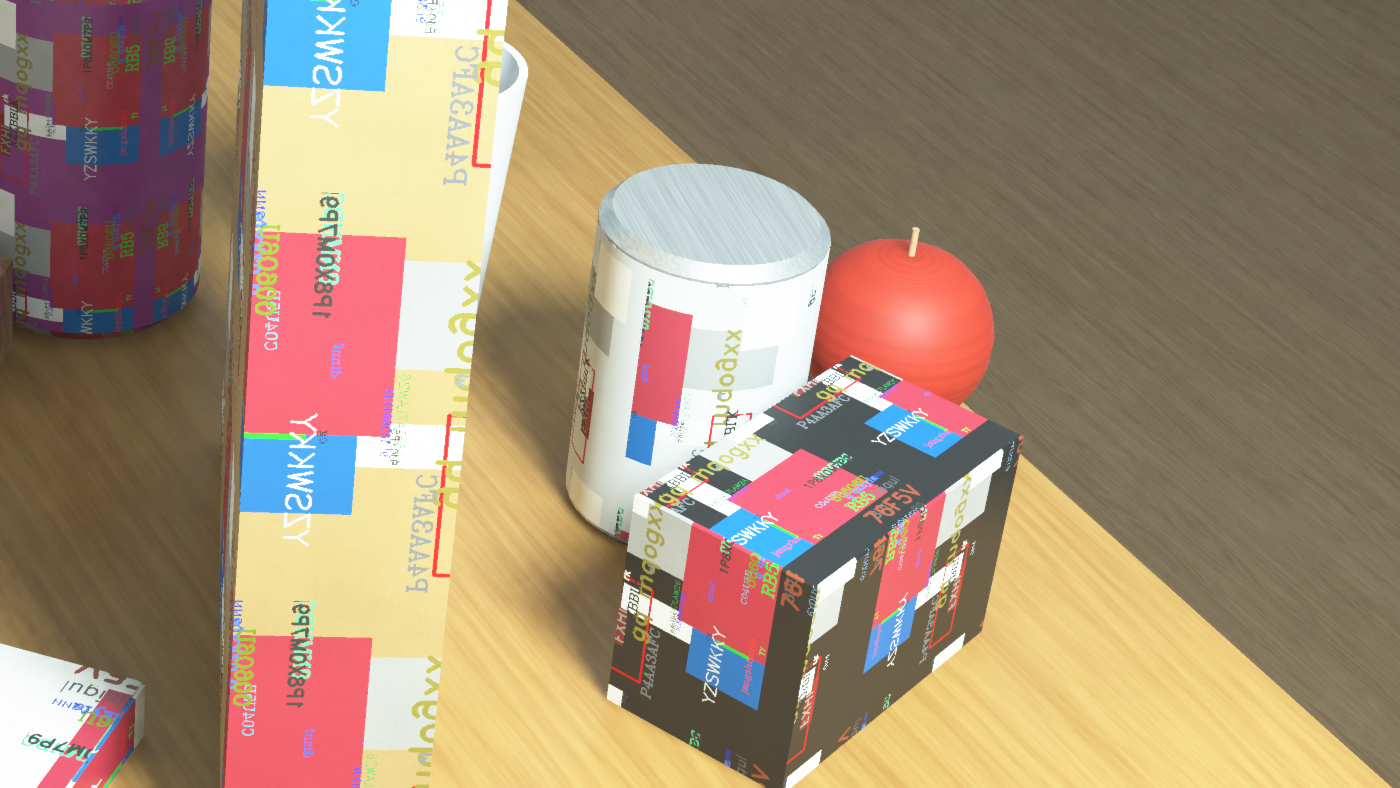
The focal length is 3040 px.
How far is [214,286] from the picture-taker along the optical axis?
43.13 inches

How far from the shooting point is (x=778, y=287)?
3.069 ft

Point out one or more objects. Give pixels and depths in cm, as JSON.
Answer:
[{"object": "can", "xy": [688, 325], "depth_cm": 93.6}]

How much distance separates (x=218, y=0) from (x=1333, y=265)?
176.4 cm

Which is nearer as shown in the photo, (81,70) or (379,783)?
(379,783)

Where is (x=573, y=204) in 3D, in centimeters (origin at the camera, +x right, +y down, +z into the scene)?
(-4.9, -7.4, 118.2)

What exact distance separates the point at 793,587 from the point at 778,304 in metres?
0.118

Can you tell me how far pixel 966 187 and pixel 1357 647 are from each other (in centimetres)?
74.0

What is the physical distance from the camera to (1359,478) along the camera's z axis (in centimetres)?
254.6

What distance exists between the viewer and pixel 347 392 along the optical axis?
2.472 ft

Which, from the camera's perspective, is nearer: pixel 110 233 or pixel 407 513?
pixel 407 513

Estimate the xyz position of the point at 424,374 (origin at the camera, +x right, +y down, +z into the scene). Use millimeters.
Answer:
(-68, -5, 754)

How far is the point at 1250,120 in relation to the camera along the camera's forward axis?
3.117m

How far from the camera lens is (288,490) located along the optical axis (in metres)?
0.767

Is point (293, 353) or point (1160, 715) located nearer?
point (293, 353)

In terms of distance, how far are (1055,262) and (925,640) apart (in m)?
1.897

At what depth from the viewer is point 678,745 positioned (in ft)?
2.965

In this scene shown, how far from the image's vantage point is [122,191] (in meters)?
1.021
